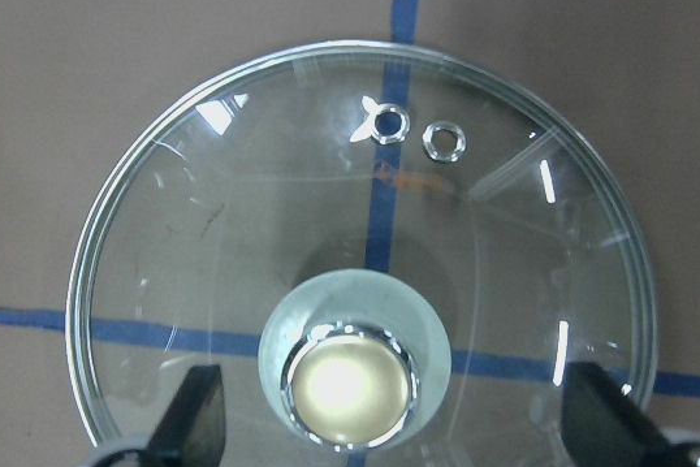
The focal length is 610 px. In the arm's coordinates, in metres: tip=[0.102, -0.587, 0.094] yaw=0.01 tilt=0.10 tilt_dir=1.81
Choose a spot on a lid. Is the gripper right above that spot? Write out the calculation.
Lid: at (366, 228)
Where the gripper would land: (390, 352)
Error right in the image ≈ -0.008 m
Error up in the image ≈ 0.033 m
Image right, in the arm's axes = (cos(yaw), sin(yaw)) = (cos(0.01), sin(0.01)) = (1.000, 0.010)
Image up, in the arm's axes = (-sin(yaw), cos(yaw)) = (-0.010, 1.000)
Move = error right × image right + error up × image up = -0.008 × (1.000, 0.010) + 0.033 × (-0.010, 1.000) = (-0.008, 0.033) m
New position = tip + move = (0.102, -0.587) + (-0.008, 0.033) = (0.094, -0.554) m
Length of the move = √((-0.008)² + 0.033²) = 0.034 m
Lined up (within 0.02 m)? 0.034 ≥ 0.02, so no
